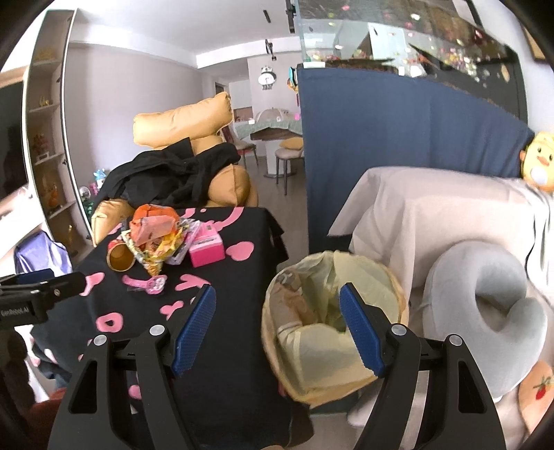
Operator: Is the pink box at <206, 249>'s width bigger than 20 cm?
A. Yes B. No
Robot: B.
